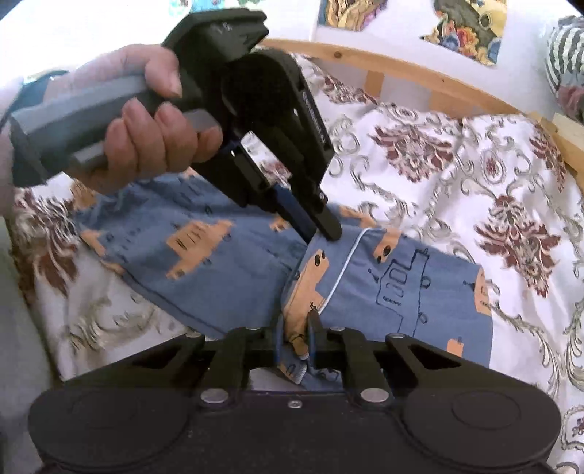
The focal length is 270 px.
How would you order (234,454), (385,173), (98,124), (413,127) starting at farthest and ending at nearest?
(413,127) > (385,173) > (98,124) > (234,454)

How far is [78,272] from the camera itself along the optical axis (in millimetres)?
197

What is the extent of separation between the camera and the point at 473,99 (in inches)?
21.04

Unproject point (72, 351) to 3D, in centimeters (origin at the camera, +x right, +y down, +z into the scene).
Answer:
(-16.2, 7.3, 13.7)

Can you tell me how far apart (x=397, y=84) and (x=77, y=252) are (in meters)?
0.776

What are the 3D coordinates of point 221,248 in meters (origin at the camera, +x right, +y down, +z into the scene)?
(-0.071, -0.002, 0.254)

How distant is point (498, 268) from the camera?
0.877ft

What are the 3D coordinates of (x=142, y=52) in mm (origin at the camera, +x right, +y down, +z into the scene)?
(-86, -112, 104)

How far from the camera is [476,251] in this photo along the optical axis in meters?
0.290

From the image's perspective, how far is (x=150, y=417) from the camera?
0.140 ft

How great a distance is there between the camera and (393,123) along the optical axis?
50.3 cm

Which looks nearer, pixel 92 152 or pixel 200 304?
pixel 92 152

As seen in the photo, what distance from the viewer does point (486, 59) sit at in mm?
487

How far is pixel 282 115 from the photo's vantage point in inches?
5.82

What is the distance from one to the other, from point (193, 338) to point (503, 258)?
14.13 inches

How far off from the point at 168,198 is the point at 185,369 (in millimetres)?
272

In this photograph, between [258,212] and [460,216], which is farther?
[460,216]

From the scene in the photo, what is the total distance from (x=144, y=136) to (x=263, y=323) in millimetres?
147

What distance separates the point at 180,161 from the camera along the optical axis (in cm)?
14.0

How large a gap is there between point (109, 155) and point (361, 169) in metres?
0.379

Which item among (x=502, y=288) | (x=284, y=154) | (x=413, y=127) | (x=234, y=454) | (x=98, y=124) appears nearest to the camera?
(x=234, y=454)

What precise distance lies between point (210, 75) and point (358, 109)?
0.496 meters

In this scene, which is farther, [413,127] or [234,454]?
[413,127]
